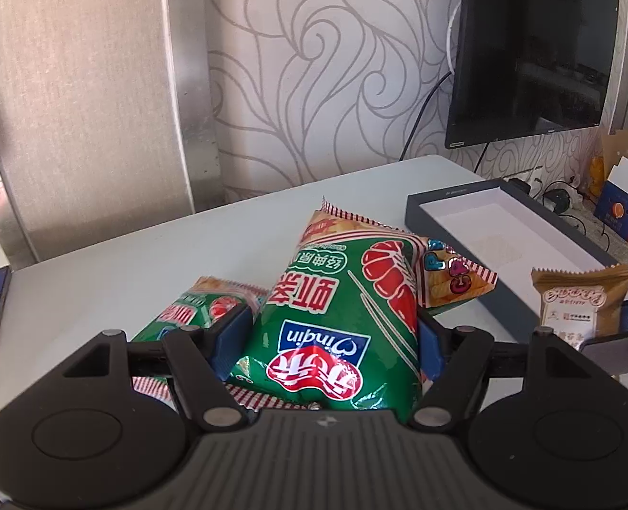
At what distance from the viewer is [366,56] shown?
1.849 feet

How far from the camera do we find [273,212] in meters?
0.467

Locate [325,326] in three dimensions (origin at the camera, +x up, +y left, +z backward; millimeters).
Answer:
(-25, -4, -124)

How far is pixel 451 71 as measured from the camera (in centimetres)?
57.7

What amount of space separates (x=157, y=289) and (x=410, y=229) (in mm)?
298

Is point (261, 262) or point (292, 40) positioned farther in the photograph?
point (292, 40)

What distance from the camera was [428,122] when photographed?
713mm

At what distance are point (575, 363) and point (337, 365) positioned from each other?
7.6 centimetres

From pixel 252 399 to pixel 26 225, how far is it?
1.659 feet

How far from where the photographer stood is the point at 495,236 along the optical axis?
409 millimetres

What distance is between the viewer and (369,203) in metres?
0.483

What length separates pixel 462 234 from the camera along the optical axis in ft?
1.352

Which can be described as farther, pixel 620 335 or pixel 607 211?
pixel 607 211

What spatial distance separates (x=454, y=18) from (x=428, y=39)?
2.92 inches

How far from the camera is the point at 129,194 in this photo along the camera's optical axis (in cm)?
46.9

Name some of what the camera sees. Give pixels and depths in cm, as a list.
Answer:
- orange-striped bag (453, 271): 15.3 cm
- white table (139, 262): 38.7 cm
- TV (530, 52): 61.7 cm
- green shrimp-chip bag (344, 310): 12.5 cm

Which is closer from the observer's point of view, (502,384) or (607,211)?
(502,384)

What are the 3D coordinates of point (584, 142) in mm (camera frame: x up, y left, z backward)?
(470, -1177, -1164)
